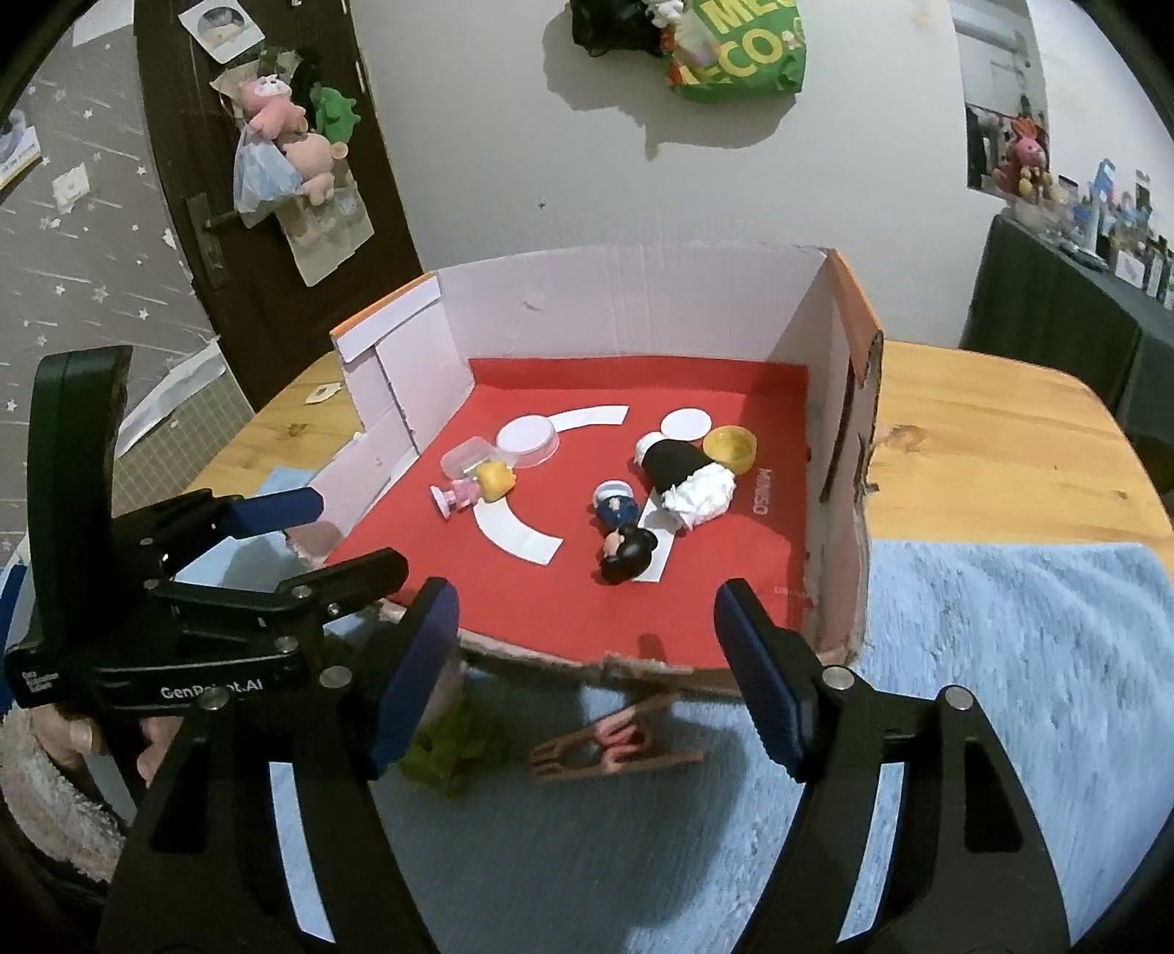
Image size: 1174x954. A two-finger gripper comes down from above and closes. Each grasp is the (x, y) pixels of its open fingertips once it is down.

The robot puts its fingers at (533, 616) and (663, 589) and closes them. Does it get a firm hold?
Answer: No

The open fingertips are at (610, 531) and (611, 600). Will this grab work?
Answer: Yes

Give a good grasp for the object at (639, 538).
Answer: [[587, 562], [676, 559]]

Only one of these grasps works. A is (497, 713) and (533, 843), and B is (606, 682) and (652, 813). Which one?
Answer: B

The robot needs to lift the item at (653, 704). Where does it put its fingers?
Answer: [[601, 695], [627, 804]]

